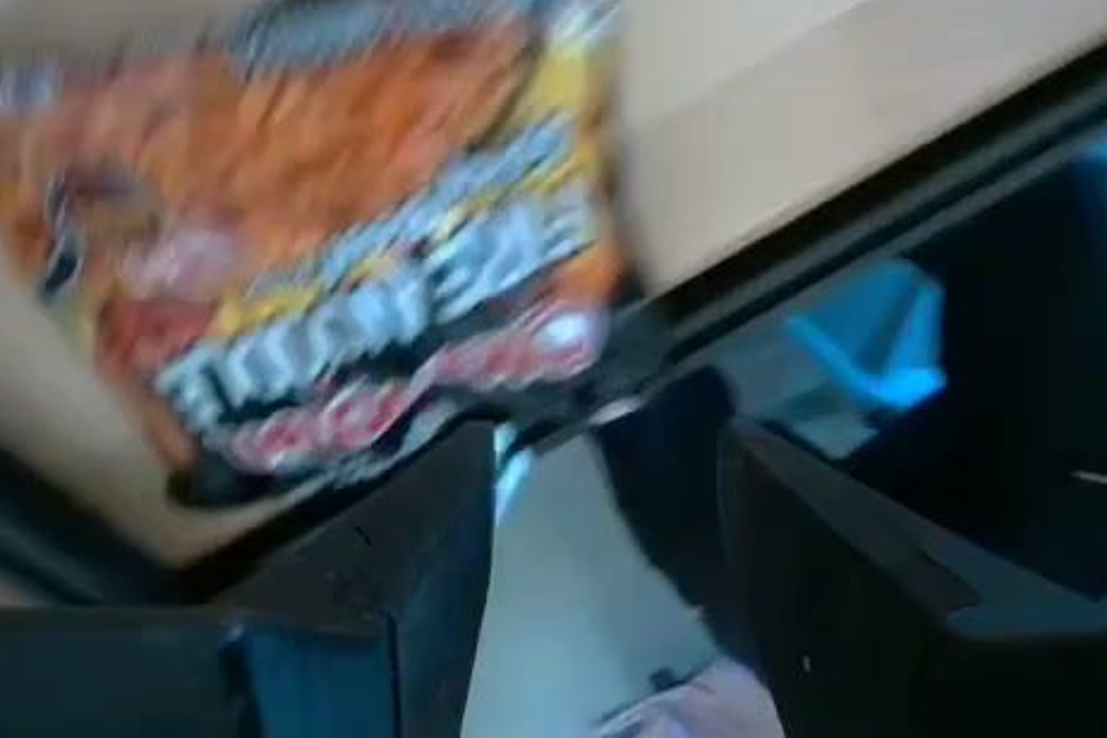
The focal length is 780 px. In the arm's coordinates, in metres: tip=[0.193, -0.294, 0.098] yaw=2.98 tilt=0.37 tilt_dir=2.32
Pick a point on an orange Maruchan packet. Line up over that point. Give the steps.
Orange Maruchan packet: at (293, 190)
Where the gripper would land: (489, 244)
Error right in the picture: about -0.037 m
Error up in the picture: about 0.016 m
Picture right, in the arm's axes = (cos(yaw), sin(yaw)) = (cos(2.98), sin(2.98)) = (-0.987, 0.161)
Picture up, in the arm's axes = (-sin(yaw), cos(yaw)) = (-0.161, -0.987)
Move = error right * picture right + error up * picture up = -0.037 * (-0.987, 0.161) + 0.016 * (-0.161, -0.987) = (0.034, -0.022) m
Goal = tip + move = (0.193, -0.294) + (0.034, -0.022) = (0.227, -0.316) m
Length of the move = sqrt(0.034^2 + (-0.022)^2) = 0.040 m
Lined up before moving (within 0.02 m)? 0.040 >= 0.02, so no
